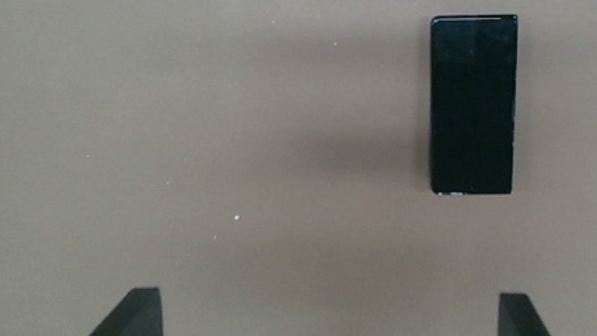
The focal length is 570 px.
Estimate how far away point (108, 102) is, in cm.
49.7
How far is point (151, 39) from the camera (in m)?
0.483
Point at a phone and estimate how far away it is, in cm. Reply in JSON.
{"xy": [472, 104], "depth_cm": 48.5}
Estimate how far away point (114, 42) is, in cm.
48.4
